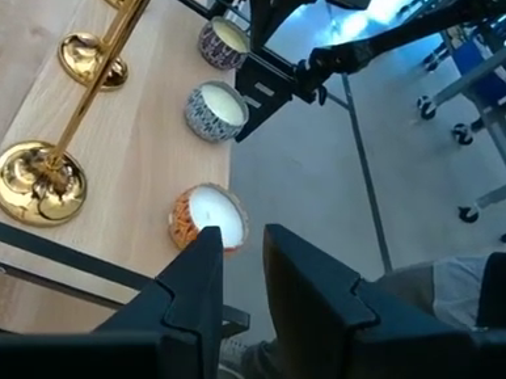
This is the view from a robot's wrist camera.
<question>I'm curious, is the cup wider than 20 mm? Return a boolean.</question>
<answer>True</answer>
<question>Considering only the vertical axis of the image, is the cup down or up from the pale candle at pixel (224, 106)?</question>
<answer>Up</answer>
